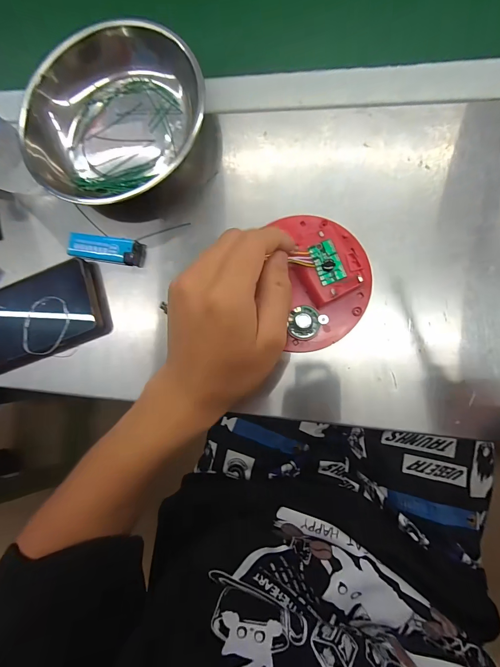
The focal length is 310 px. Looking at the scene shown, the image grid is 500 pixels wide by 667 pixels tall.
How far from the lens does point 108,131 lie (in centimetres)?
33.0

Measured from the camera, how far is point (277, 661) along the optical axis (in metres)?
0.225

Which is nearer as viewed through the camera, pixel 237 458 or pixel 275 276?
pixel 275 276

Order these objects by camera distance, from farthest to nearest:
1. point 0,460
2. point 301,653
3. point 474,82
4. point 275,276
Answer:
point 0,460, point 474,82, point 301,653, point 275,276

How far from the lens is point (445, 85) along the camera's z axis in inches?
11.47

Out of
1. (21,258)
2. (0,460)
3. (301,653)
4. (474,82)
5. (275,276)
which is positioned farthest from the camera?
(0,460)

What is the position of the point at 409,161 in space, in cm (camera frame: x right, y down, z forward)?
(14.5, -15.6, 28.0)

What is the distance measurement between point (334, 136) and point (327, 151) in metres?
0.018

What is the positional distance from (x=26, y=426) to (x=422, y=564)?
4.431 ft

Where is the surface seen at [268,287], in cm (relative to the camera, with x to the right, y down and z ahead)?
(1.2, -3.0, 20.2)

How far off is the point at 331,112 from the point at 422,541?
17.77 inches

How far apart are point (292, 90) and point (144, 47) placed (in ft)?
0.464

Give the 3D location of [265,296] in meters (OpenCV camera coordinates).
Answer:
(0.010, -0.024, 0.202)

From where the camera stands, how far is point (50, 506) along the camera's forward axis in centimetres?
26.1

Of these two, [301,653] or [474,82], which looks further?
[474,82]

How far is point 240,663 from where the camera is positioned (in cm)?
22.2

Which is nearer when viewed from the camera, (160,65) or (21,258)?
(160,65)

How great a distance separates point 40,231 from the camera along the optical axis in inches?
14.97

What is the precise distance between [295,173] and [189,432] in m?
0.249

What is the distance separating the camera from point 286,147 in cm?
30.1

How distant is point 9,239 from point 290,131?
33.1cm

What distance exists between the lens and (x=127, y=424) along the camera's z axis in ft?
0.798

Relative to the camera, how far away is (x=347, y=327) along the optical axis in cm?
27.3
